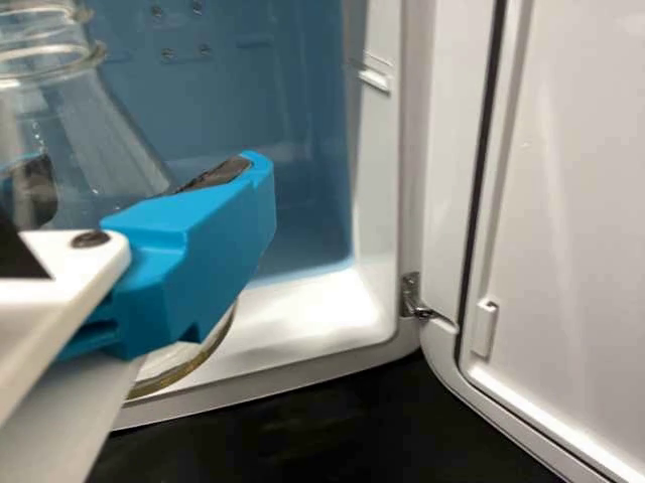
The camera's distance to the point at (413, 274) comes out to two hundred sixty-four millimetres.
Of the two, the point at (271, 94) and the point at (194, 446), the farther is the point at (271, 94).
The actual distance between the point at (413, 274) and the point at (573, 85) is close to one hundred thirty-four millimetres.
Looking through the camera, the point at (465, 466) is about two hundred forty-six millimetres away.
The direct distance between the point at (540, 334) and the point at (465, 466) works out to ninety-two millimetres.
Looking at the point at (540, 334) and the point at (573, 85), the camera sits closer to the point at (573, 85).
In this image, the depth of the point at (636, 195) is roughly one hundred fifty-five millimetres.
